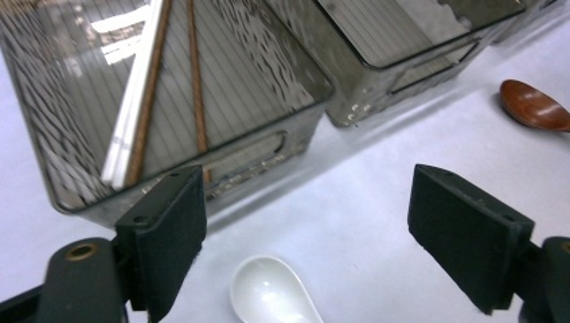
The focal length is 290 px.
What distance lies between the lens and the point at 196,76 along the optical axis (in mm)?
251

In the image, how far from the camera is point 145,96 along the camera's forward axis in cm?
23.4

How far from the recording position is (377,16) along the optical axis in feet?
1.01

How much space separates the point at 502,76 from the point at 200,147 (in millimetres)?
306

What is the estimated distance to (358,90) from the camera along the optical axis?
0.20 m

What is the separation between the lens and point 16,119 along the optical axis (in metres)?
0.23

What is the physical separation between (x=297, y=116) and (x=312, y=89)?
39 mm

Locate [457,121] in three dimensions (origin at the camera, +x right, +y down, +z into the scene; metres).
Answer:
(0.160, -0.037, 0.268)

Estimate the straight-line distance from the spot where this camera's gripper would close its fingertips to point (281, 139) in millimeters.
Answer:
77

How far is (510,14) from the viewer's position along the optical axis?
21.3 centimetres

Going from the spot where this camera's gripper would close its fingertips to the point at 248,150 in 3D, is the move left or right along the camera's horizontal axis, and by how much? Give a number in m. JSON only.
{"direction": "left", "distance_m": 0.030}

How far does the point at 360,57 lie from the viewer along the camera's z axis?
18.2 centimetres

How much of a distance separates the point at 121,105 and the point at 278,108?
127 mm

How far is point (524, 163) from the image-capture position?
25.8 cm

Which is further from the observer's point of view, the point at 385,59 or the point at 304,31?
the point at 385,59

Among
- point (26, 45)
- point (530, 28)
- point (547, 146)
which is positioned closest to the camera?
point (26, 45)

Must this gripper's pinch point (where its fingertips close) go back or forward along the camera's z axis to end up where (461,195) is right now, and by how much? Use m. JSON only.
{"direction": "back", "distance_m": 0.038}

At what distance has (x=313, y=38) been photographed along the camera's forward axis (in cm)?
21.7

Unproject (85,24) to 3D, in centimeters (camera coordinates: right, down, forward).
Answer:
(-18.3, -12.5, 26.5)

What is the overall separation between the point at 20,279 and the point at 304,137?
0.662 feet

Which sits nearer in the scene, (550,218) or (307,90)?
(307,90)

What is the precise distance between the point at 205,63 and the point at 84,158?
125 millimetres

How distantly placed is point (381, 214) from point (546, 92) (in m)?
0.23

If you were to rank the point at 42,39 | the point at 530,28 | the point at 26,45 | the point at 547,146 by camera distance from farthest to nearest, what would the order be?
the point at 530,28
the point at 547,146
the point at 42,39
the point at 26,45

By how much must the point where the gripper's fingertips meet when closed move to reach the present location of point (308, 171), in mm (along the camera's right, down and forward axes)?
(9, 0, 119)

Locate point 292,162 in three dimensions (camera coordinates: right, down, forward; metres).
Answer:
(0.006, 0.000, 0.234)

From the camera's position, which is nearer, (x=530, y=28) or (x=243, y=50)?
(x=243, y=50)
